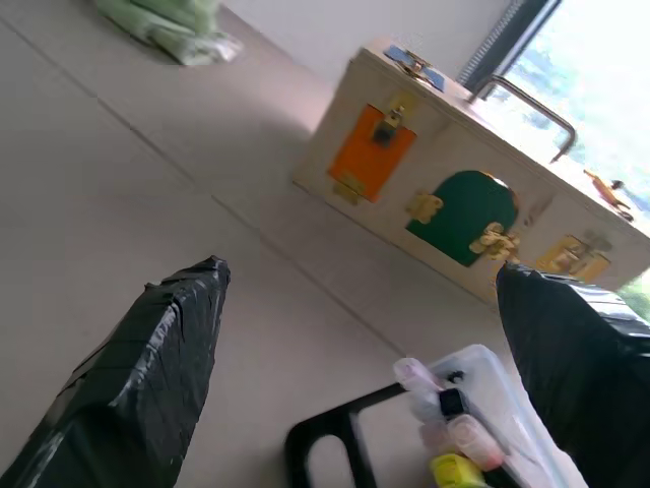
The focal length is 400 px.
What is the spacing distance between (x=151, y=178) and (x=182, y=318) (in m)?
0.231

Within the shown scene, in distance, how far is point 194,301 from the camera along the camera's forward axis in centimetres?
7.8

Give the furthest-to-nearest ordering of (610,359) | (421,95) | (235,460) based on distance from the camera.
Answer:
(421,95), (235,460), (610,359)

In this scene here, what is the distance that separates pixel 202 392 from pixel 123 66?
14.97 inches

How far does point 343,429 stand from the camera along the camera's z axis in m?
0.186

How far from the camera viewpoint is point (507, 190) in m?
0.297

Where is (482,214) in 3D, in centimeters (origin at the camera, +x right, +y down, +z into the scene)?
(12.7, -2.3, 31.1)

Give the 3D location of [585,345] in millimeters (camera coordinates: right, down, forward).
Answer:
(45, 17, 67)

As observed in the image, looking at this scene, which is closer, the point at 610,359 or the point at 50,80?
the point at 610,359

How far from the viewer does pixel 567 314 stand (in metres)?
0.072

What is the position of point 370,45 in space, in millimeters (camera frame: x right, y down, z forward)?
(36, -142, 284)

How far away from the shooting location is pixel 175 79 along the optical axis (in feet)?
1.299

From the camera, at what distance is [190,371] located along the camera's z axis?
75 millimetres

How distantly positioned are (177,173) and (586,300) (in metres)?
0.277

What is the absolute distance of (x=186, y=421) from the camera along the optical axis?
73 mm

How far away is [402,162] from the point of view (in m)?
0.305

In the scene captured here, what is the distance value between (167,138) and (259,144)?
9.0cm

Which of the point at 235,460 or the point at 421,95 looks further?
the point at 421,95

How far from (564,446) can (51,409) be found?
8.6 cm

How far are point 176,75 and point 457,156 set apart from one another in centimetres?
29.1

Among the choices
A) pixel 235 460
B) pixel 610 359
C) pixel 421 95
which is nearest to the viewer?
pixel 610 359

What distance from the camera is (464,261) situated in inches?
13.35
